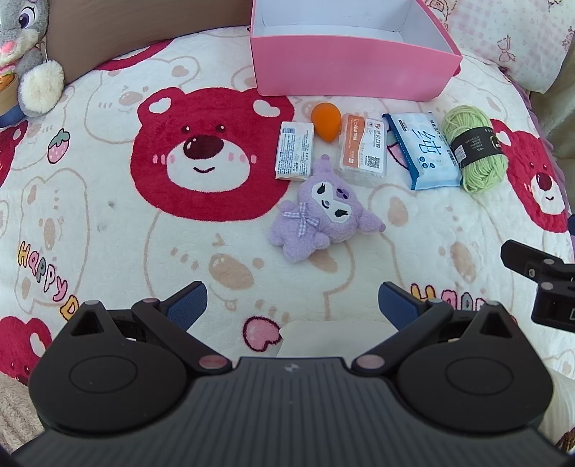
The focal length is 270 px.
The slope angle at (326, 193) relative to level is 9°.
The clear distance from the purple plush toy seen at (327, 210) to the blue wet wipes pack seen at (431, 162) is 8.2 cm.
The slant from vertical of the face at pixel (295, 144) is 89°.
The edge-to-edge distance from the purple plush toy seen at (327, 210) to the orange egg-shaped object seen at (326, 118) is 3.9 cm.
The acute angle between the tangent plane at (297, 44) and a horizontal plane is 86°.
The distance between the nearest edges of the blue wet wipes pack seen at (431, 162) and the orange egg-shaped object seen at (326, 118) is 6.5 cm.
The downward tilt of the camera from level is 72°.
